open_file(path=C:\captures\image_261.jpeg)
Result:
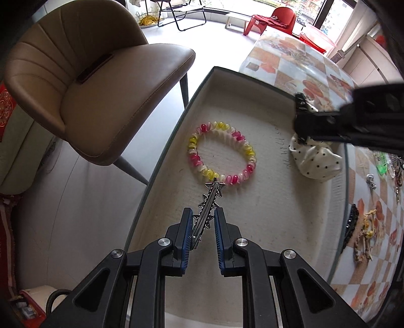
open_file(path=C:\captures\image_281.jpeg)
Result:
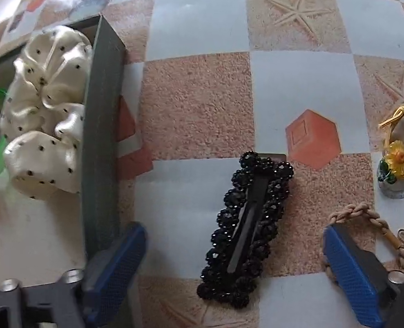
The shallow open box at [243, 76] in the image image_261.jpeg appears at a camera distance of 16.3 cm.
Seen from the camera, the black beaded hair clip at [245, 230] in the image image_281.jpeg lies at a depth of 11.5 cm.
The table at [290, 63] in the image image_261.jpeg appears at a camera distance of 23.8 cm.
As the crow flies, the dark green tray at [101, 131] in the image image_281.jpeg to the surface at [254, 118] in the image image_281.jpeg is 8.1 cm.
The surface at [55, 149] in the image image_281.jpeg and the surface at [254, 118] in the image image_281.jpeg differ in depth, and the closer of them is the surface at [55, 149] in the image image_281.jpeg.
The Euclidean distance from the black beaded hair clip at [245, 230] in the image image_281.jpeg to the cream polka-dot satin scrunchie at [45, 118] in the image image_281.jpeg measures 12.2 cm.
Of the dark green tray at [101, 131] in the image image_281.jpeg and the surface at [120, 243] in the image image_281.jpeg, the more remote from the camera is the dark green tray at [101, 131] in the image image_281.jpeg.
